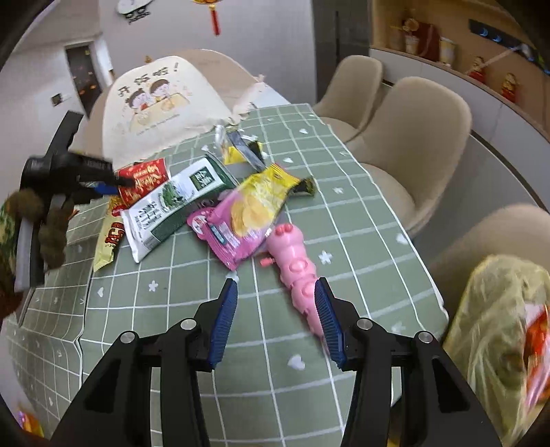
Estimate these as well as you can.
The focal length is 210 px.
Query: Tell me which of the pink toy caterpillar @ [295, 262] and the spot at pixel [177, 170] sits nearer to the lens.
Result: The pink toy caterpillar @ [295, 262].
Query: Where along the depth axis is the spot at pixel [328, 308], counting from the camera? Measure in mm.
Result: 89 millimeters.
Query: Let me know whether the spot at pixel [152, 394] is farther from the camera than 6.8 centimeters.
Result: Yes.
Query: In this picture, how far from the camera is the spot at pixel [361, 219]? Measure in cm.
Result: 24.6 centimeters.
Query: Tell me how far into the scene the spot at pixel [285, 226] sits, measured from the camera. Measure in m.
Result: 0.202 meters.
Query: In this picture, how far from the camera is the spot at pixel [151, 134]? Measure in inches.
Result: 16.4 inches.
